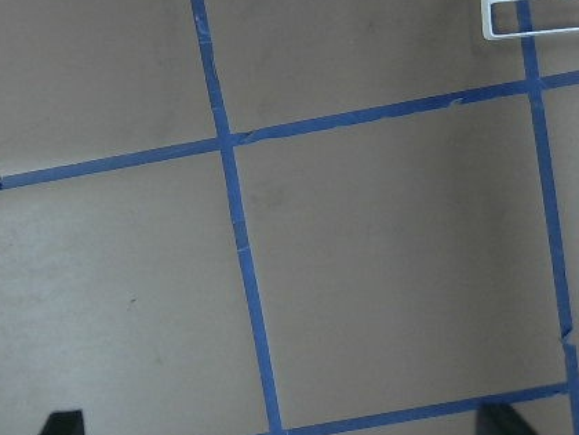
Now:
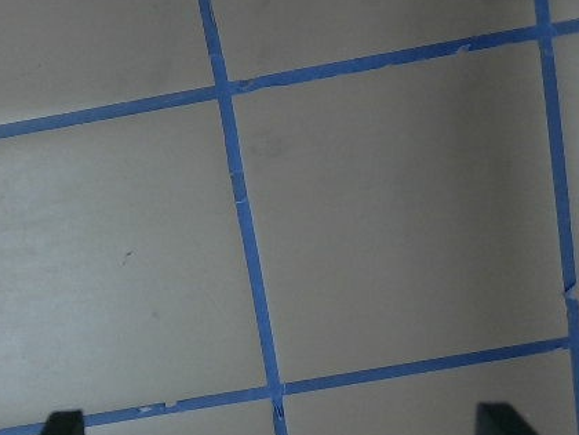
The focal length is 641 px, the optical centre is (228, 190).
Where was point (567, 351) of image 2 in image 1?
[566, 396]
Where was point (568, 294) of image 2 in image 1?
[565, 340]
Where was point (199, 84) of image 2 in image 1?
[201, 136]
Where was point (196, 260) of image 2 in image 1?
[199, 306]
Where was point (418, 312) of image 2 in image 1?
[417, 358]
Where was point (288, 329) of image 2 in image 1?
[290, 375]
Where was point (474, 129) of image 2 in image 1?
[469, 178]
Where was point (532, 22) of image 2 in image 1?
[522, 77]
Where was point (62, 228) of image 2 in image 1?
[68, 275]
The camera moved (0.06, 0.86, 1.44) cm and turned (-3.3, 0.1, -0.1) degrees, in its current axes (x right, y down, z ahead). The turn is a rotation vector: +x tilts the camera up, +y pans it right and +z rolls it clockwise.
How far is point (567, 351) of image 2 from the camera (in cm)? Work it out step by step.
Match in image 1: (566, 396)
Lens distortion: small
Without the rotation = (566, 396) rotated by (3.3, -0.1, 0.1) degrees = (559, 356)
Shift in x = 559 - 567 = -8 px, too small to triangulate
Depth by eye ≈ 50.1 cm
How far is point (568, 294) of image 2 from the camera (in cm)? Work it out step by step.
Match in image 1: (565, 340)
Lens distortion: small
Without the rotation = (565, 340) rotated by (3.3, -0.1, 0.1) degrees = (559, 302)
Shift in x = 559 - 568 = -9 px, too small to triangulate
Depth by eye ≈ 49.5 cm
